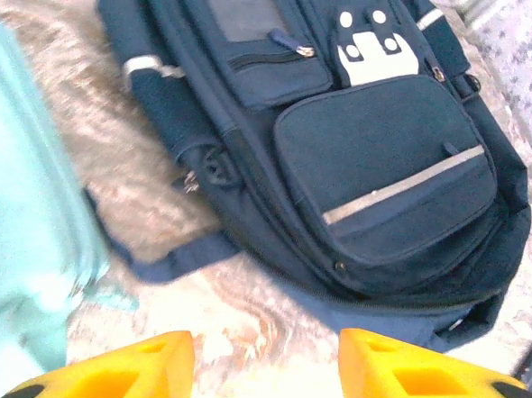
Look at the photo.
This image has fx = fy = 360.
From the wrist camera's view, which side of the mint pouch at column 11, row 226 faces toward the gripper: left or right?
right

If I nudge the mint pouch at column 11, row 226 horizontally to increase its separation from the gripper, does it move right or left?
left

